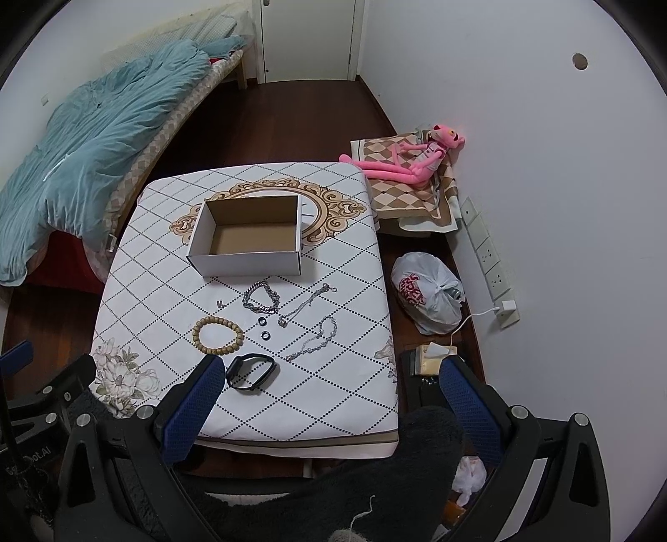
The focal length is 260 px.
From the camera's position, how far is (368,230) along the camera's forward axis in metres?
0.481

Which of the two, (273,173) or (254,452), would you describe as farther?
(273,173)

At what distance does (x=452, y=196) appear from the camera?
2.663 feet

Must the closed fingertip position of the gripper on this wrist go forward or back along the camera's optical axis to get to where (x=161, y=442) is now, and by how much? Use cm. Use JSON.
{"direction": "back", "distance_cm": 7.3}

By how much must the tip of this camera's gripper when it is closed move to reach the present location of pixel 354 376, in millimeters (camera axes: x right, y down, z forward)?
(32, 99, 231)

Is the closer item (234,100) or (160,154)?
(160,154)

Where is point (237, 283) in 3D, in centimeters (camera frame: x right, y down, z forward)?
(-16.0, 0.0, 41.8)

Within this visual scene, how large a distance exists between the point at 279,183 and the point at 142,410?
544 millimetres

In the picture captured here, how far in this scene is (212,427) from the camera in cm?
30.8

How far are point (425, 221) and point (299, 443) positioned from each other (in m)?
0.762

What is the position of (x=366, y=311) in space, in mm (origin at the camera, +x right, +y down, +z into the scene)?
(56, 44, 408)

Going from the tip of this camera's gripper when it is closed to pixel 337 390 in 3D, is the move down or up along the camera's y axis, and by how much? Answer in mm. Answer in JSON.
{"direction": "down", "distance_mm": 117}

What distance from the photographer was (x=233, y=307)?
0.398 m

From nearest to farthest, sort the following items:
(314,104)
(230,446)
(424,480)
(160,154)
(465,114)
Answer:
1. (424,480)
2. (230,446)
3. (465,114)
4. (160,154)
5. (314,104)

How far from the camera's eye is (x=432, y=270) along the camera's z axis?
0.794m

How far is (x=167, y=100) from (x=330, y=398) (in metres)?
1.142

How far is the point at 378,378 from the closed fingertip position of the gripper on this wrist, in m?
0.262

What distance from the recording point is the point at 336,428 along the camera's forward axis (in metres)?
0.323

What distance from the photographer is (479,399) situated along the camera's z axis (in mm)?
74

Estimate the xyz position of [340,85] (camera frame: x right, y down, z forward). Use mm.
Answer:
(80, -1829, 1860)

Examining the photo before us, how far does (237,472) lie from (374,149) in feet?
4.219

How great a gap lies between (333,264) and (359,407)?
0.783ft

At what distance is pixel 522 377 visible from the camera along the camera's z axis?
53.0 centimetres

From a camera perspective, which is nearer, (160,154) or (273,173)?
(273,173)

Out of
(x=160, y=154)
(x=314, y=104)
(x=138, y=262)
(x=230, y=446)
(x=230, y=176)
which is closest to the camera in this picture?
(x=230, y=446)

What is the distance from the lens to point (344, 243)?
46.5 cm

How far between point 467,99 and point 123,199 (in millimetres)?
1153
